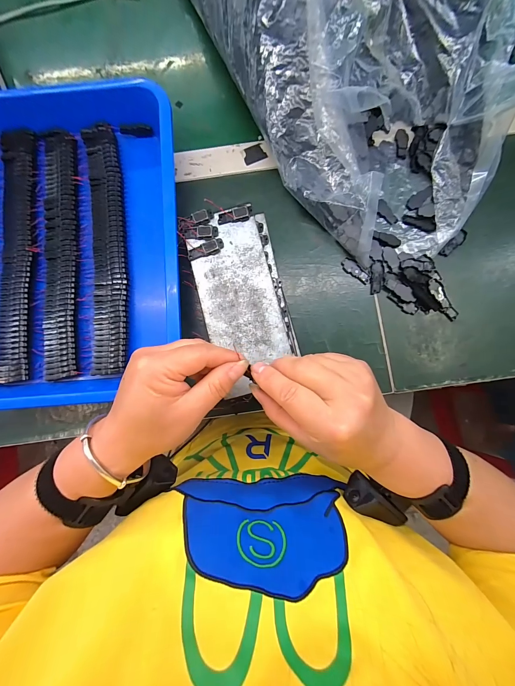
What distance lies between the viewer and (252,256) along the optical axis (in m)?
0.29

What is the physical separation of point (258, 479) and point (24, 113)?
495 mm

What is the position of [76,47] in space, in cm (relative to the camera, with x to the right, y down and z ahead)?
(-25.6, -41.7, 38.8)

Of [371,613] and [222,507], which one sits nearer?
[371,613]

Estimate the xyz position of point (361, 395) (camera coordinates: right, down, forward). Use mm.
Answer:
(68, 35, 179)

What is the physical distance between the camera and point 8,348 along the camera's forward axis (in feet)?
1.03

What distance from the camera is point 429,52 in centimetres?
30.4

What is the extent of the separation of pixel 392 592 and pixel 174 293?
29.9cm

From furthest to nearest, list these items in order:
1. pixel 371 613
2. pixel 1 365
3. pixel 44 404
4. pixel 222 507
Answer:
pixel 1 365, pixel 44 404, pixel 222 507, pixel 371 613

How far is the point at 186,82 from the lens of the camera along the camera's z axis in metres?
0.37

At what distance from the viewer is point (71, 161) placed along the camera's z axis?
1.099 ft

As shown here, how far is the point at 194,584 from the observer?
18.3cm

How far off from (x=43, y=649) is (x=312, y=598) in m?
0.16

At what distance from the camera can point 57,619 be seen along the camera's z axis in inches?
6.49

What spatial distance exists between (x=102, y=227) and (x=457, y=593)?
1.544 ft

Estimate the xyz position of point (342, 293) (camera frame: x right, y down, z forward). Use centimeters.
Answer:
(10.1, -5.9, 32.8)

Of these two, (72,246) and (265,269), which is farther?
(72,246)

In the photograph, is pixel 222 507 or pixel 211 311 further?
pixel 211 311

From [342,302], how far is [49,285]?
0.34 metres

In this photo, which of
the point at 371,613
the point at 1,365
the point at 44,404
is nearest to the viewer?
the point at 371,613

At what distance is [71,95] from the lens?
0.32 m

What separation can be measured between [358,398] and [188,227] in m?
0.25

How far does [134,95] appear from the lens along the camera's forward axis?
32.0cm
